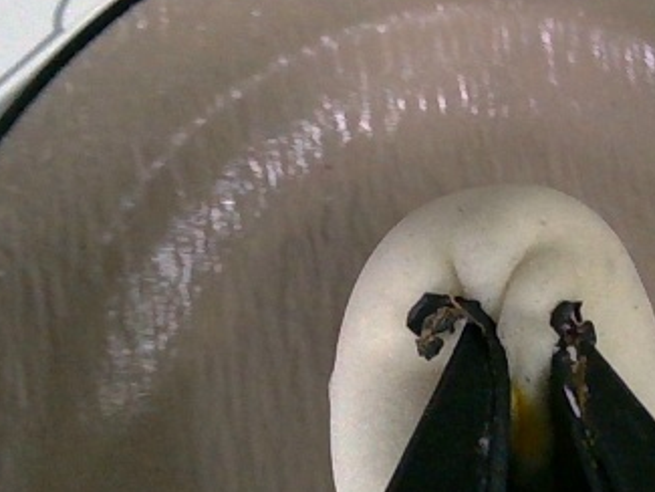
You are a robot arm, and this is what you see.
nearest pick (the spot at (136, 424), the spot at (27, 23)):
the spot at (136, 424)
depth reading for the spot at (579, 180):
162 millimeters
the spot at (543, 349)-the spot at (15, 488) closer to camera:
the spot at (543, 349)
distance between the spot at (579, 180) and the spot at (543, 349):
85 millimeters
the spot at (301, 347) depth:
169 millimeters
estimated depth of the spot at (144, 75):
169 millimeters
